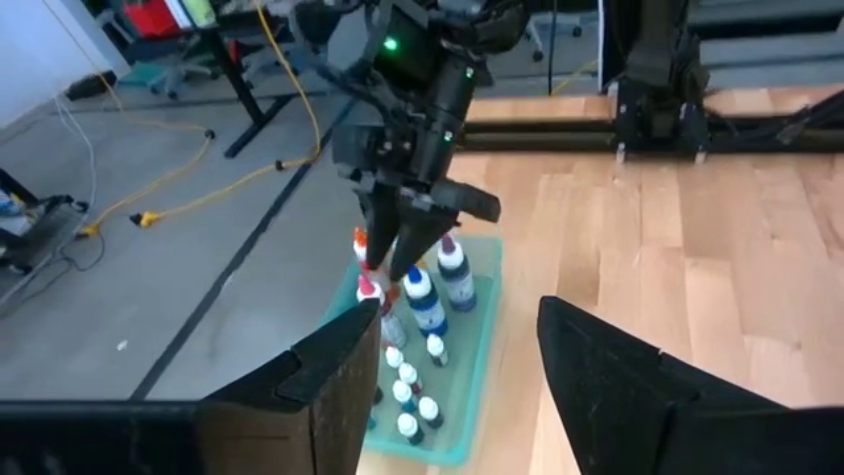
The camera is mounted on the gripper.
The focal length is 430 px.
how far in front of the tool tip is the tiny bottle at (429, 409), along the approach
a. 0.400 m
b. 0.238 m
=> b.
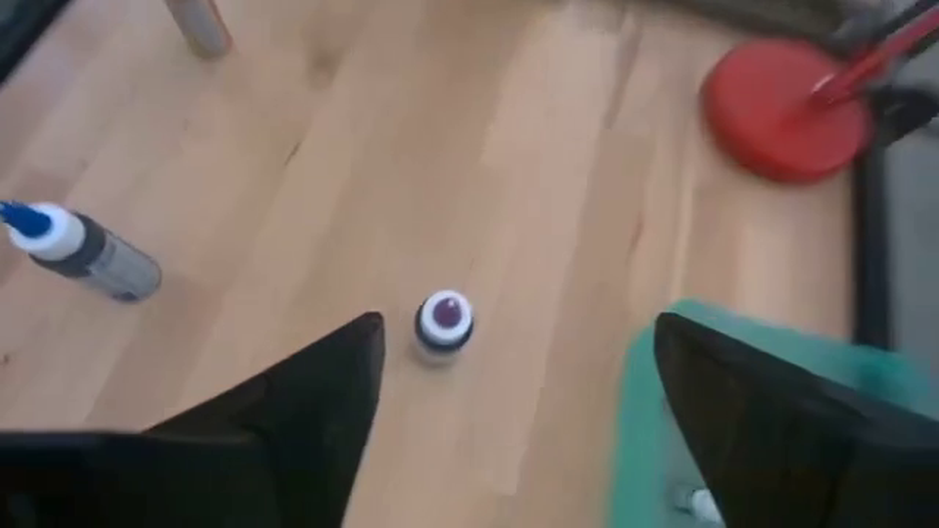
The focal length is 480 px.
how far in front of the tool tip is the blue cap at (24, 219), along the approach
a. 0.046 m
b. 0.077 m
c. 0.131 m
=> c.
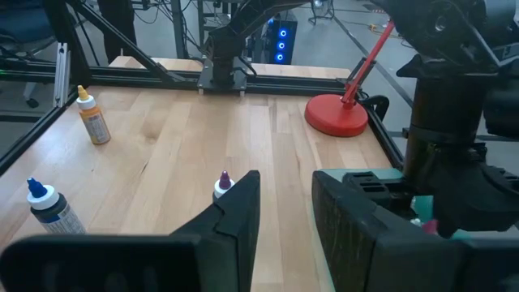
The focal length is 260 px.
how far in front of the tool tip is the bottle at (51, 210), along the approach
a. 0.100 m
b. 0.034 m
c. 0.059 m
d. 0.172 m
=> d.
